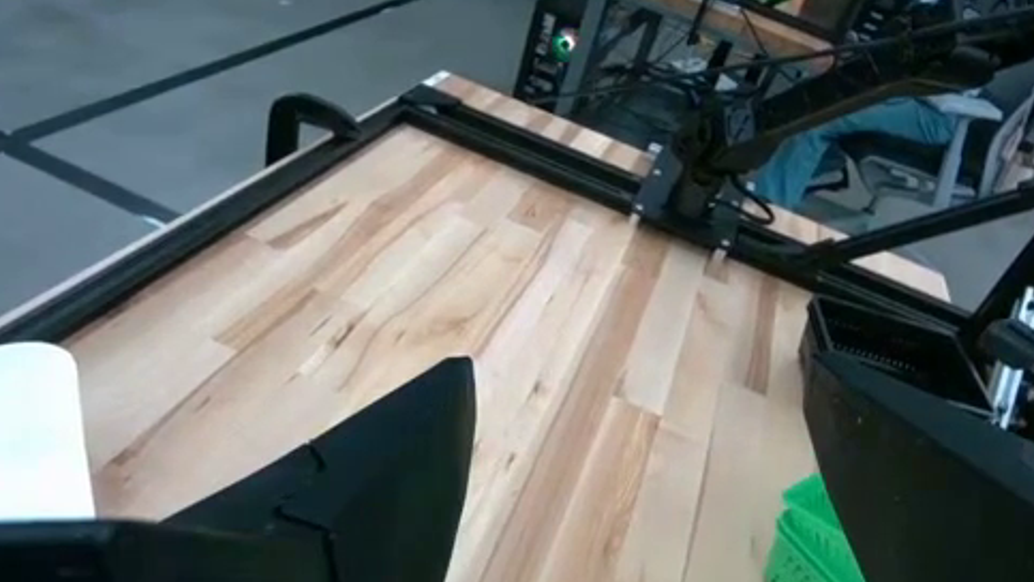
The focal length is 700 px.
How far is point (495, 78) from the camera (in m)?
3.343
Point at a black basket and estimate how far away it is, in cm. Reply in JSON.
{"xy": [908, 351], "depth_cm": 70.3}
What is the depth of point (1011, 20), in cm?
47.2
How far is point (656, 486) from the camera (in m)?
0.519
